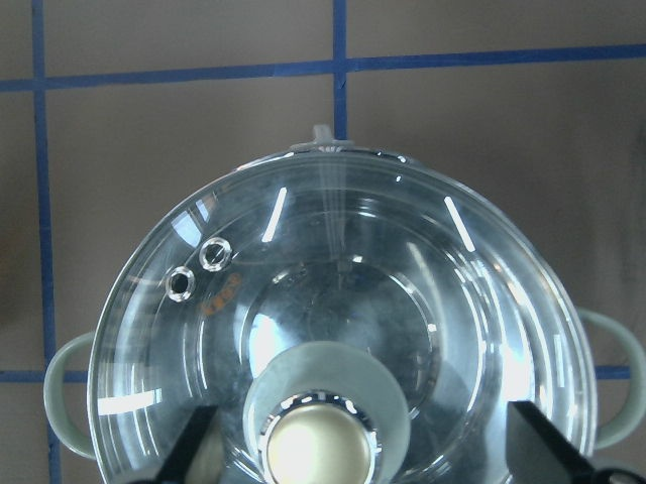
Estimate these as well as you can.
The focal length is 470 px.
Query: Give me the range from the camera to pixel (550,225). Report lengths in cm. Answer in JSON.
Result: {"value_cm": 34.3}
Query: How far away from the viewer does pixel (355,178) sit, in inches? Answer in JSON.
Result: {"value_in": 8.9}
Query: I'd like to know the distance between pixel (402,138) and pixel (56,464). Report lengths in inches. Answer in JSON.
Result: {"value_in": 15.0}
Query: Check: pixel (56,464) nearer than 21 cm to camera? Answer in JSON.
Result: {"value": false}
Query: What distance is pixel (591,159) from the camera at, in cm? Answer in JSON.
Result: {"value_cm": 34.0}
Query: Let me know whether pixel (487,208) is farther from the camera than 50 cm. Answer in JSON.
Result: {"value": false}
